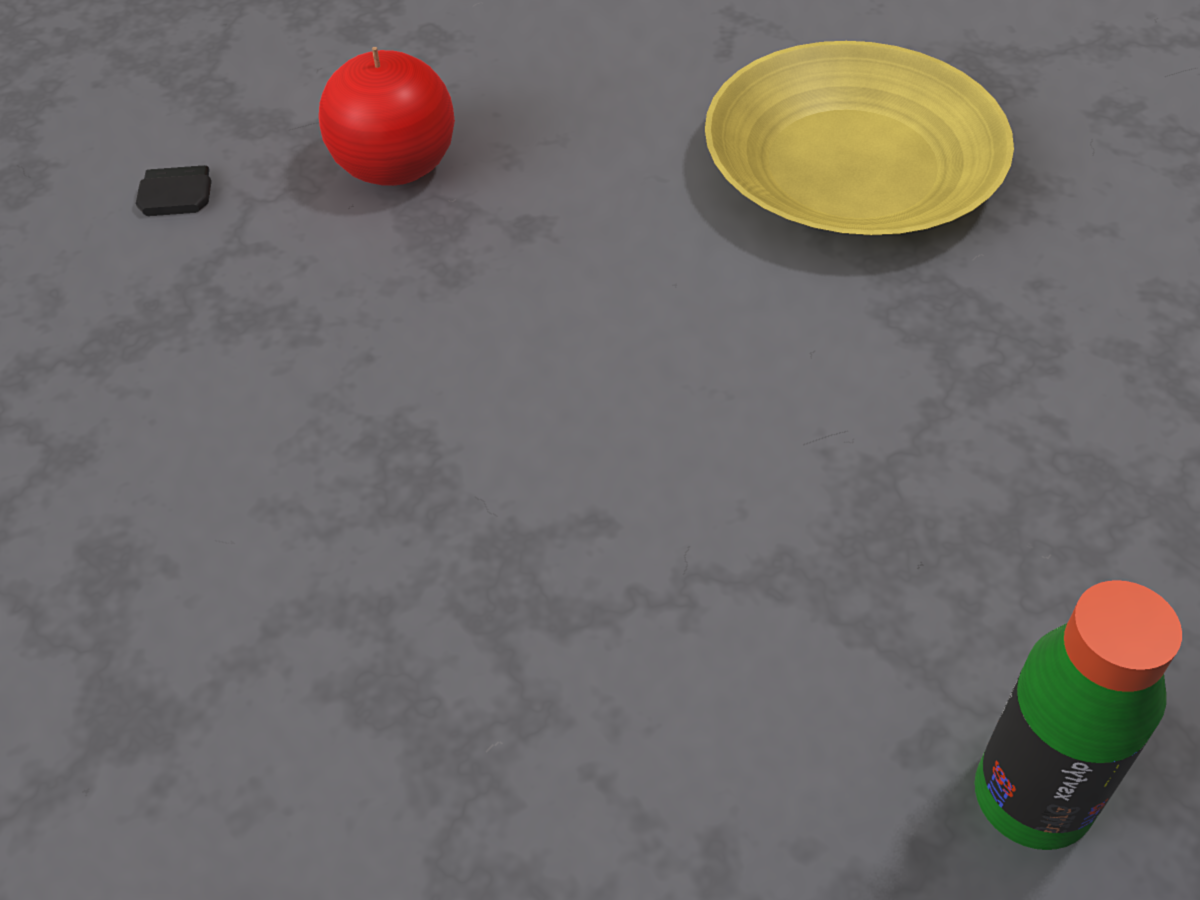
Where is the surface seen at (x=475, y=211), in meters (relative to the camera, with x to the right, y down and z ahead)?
(-0.063, -0.121, 0.679)

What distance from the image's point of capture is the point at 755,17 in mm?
780

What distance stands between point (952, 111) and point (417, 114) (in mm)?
278

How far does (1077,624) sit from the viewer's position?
0.388 metres

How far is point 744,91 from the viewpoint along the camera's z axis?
70.5cm

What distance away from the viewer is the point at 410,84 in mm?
650

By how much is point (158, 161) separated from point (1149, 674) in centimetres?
55.5

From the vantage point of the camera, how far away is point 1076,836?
460 millimetres

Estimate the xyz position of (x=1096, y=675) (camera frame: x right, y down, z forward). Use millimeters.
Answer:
(144, 66, 388)

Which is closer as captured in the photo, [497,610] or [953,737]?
[953,737]

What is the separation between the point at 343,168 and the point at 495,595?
10.31 inches

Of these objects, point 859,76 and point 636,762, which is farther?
point 859,76

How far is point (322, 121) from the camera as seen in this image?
66.2cm

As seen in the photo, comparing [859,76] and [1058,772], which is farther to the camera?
[859,76]

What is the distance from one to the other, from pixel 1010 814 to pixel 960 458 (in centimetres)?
16.9

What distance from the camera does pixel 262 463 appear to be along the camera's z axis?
0.580 metres

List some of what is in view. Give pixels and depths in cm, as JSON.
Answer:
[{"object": "plate", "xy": [859, 137], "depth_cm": 70.3}, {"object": "bottle", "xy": [1078, 716], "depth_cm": 40.0}]

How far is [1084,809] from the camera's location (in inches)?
17.28
